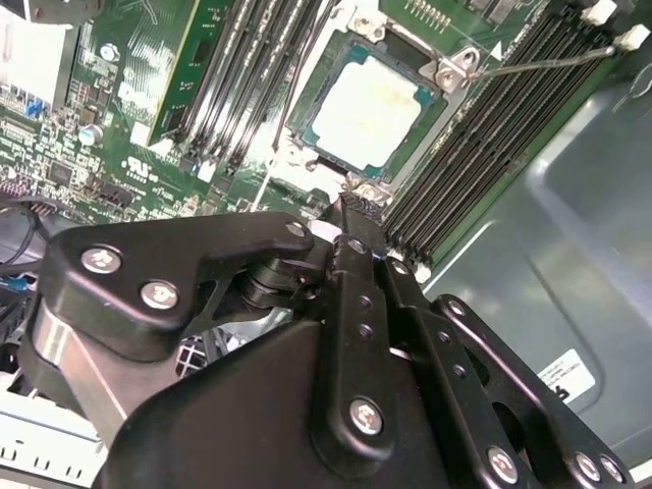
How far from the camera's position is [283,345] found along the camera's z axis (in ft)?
0.25

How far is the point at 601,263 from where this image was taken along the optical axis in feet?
0.51

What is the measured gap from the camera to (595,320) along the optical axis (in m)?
0.15

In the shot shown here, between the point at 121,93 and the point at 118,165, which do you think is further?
the point at 118,165

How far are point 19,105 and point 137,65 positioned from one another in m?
0.07

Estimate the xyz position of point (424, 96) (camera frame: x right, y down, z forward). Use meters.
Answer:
(0.048, -0.070, 0.193)

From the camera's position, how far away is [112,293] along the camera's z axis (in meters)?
0.06

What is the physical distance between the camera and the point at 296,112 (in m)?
0.20

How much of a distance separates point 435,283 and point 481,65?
4.96 inches

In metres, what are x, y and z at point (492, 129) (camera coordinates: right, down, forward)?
(0.086, -0.058, 0.205)

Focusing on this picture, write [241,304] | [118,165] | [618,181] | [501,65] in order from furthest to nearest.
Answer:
[118,165], [501,65], [618,181], [241,304]

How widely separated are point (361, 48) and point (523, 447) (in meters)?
0.17

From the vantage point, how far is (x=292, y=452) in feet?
0.19

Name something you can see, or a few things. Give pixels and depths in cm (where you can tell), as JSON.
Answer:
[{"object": "cpu", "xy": [372, 102], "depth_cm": 19.3}, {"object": "thin wire locking lever", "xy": [540, 63]}]

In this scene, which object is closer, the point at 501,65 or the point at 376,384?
the point at 376,384

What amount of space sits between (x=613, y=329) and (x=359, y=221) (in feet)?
0.32

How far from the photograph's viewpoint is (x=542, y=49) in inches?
7.25

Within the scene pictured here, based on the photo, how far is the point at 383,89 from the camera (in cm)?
19.0
